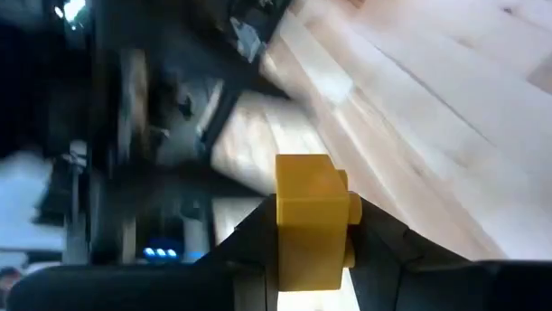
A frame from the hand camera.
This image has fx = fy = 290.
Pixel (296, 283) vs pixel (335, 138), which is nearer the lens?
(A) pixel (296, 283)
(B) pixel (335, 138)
A
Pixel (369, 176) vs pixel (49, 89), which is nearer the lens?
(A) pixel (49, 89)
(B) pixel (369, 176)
A
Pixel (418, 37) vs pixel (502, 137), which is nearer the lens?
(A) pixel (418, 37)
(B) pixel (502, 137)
B
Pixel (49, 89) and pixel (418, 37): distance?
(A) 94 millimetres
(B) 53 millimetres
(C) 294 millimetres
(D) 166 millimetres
C
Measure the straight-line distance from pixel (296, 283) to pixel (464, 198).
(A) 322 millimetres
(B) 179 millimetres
B
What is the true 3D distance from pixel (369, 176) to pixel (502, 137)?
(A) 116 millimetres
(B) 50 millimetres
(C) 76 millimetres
A
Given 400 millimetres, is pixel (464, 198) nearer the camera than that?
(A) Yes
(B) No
A
